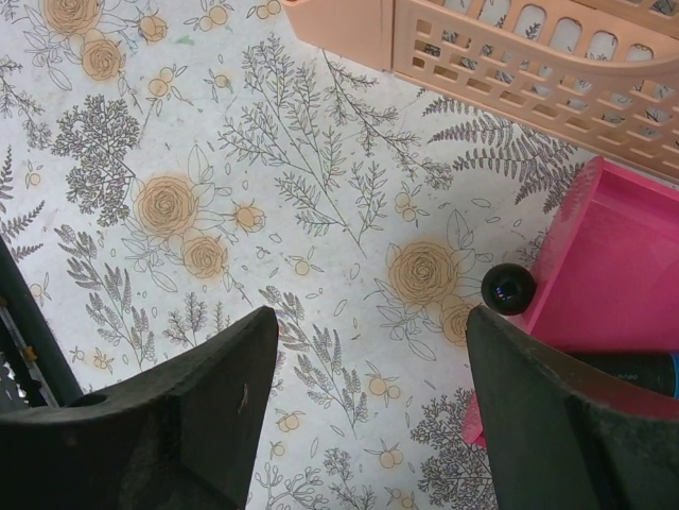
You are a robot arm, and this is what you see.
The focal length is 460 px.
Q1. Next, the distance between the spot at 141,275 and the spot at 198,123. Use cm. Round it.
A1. 11

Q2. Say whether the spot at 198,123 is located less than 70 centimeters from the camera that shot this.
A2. Yes.

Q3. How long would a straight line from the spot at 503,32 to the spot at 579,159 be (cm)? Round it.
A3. 12

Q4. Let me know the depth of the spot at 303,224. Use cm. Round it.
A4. 30

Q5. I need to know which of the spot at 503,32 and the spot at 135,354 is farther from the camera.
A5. spot at 135,354

